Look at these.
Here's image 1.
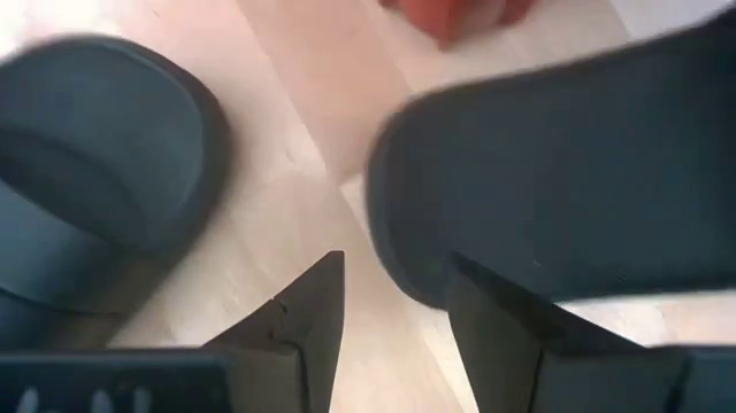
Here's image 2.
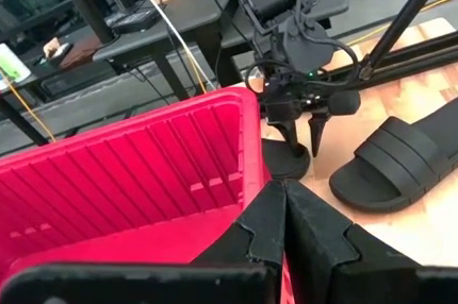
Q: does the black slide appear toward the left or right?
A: Right
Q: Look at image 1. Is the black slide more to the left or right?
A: Left
